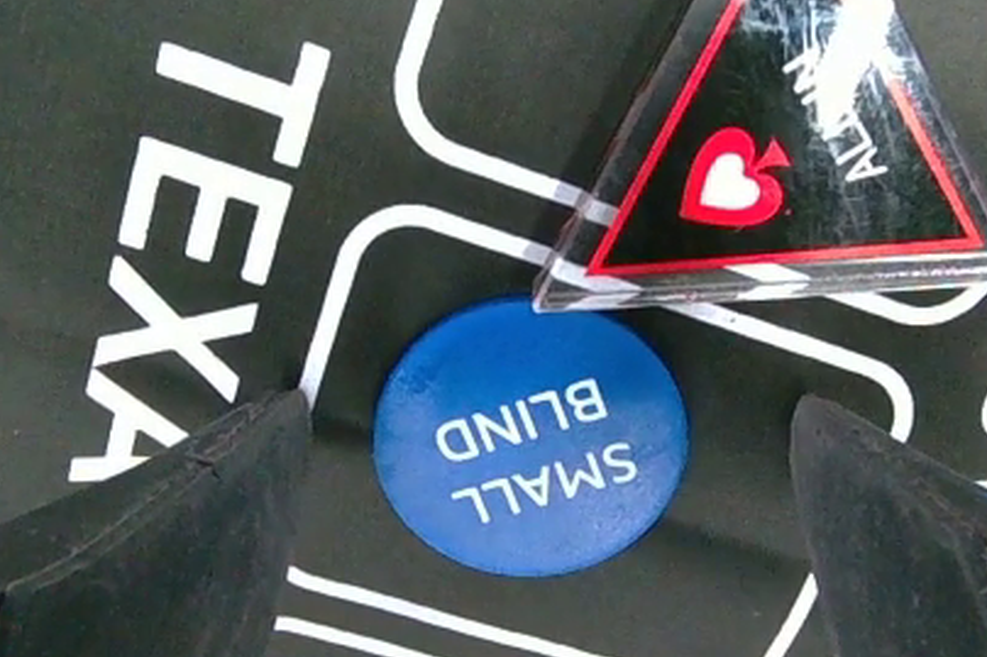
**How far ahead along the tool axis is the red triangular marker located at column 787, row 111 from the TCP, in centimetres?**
2.0

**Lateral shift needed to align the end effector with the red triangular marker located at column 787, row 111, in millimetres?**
right by 32

